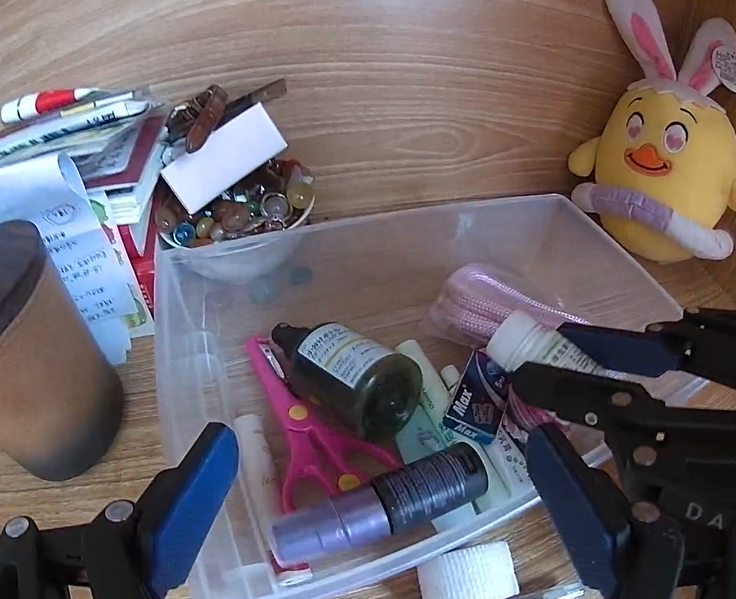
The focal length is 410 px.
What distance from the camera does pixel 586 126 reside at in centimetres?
35.9

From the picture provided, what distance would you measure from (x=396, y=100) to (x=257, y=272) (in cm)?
18.8

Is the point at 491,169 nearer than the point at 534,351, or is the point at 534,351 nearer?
the point at 534,351

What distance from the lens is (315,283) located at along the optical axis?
0.759ft

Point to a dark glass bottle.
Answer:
(356, 375)

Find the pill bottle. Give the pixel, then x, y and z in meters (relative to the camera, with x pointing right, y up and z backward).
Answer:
[521,338], at (0.063, -0.016, -0.158)

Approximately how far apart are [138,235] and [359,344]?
141 millimetres

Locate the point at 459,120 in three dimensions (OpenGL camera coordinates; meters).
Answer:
(0.079, 0.158, -0.325)

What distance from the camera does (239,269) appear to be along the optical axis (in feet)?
0.657

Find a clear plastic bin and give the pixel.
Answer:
[369, 223]

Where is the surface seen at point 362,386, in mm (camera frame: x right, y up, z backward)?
(-2, -35, -160)

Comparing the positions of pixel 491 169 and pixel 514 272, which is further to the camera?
pixel 491 169

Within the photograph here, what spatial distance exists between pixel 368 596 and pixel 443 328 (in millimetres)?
146

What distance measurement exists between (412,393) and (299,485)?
0.221 ft

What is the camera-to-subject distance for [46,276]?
0.427ft

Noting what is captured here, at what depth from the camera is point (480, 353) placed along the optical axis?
8.25 inches

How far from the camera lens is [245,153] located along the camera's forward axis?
22.0cm

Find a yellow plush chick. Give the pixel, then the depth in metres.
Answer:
(666, 183), 0.265 metres

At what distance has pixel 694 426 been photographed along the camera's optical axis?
83mm

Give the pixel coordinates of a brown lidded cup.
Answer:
[7, 355]

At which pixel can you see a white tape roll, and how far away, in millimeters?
(468, 576), 122 millimeters

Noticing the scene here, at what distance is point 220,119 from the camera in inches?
8.16

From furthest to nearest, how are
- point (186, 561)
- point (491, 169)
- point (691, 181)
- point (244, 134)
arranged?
point (491, 169), point (691, 181), point (244, 134), point (186, 561)
